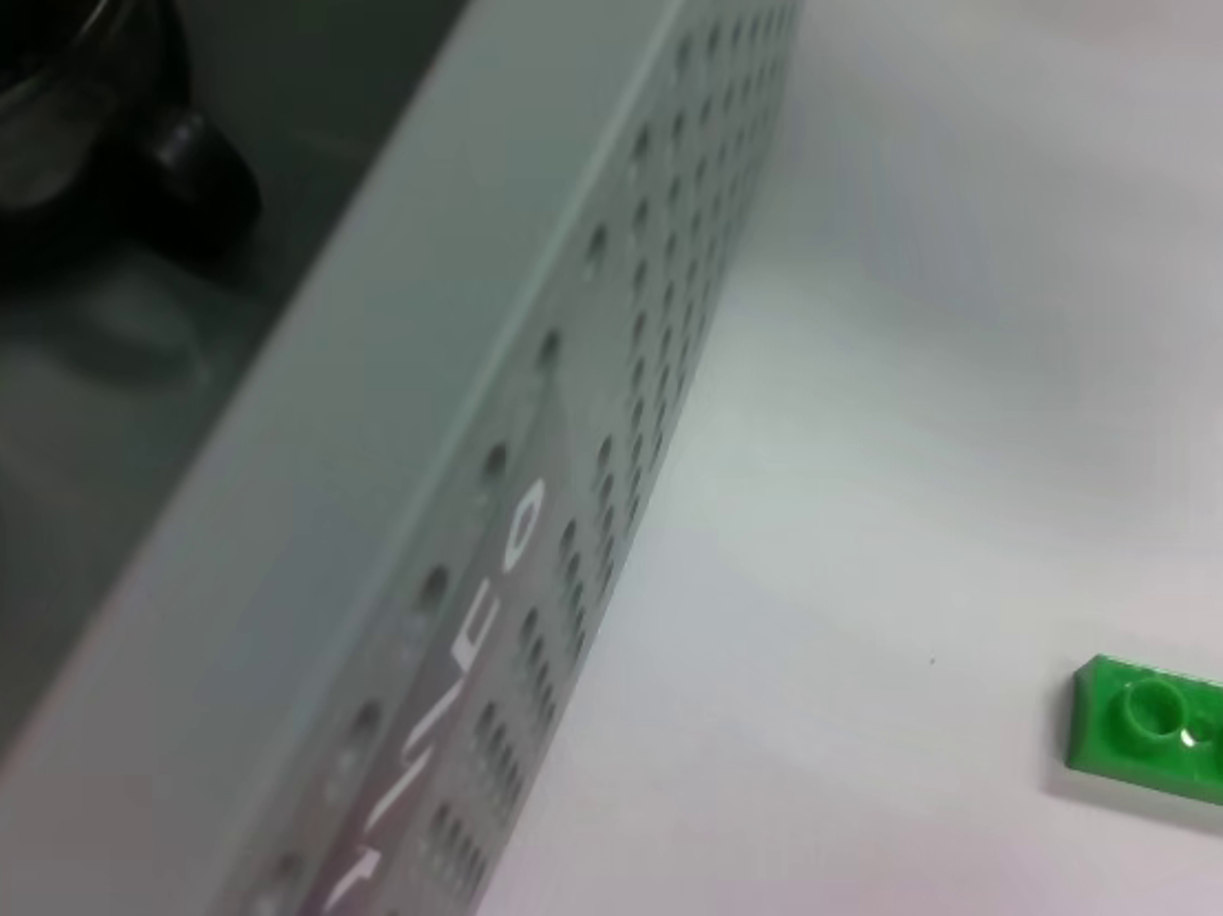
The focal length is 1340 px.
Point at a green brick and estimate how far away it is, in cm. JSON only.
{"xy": [1157, 729], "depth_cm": 19.7}
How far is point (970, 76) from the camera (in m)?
0.260
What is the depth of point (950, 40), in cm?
26.4
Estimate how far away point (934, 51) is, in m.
0.263
